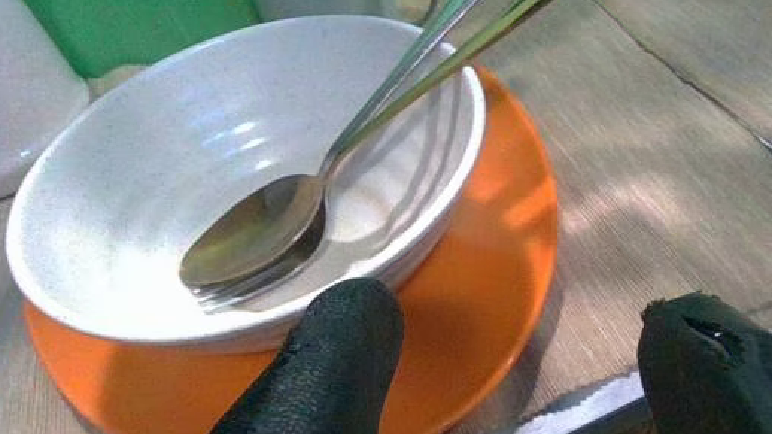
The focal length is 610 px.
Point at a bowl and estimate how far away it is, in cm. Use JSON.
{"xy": [245, 111], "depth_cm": 25.8}
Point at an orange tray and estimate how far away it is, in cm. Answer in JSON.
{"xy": [473, 299], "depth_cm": 21.5}
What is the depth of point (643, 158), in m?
0.268
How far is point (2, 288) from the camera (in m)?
0.265
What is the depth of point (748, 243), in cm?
23.0
